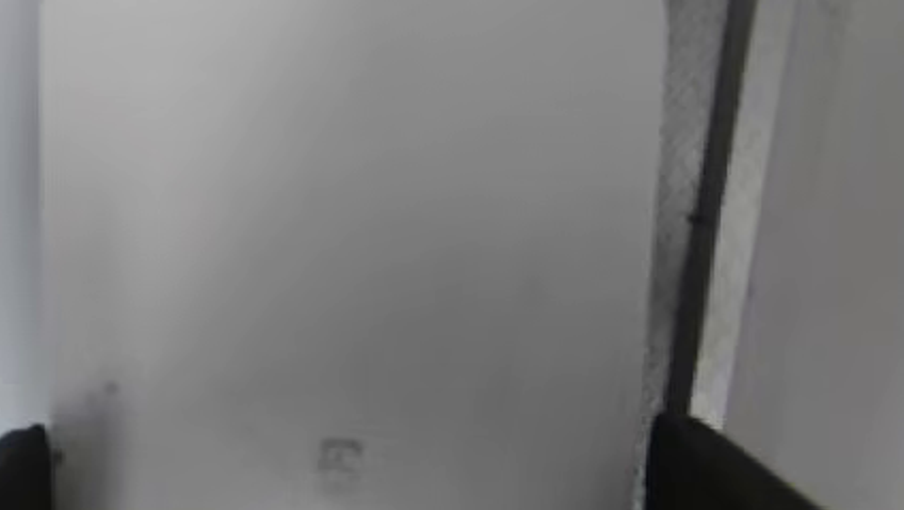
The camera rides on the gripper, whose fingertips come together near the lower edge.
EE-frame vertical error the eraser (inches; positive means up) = 1.1
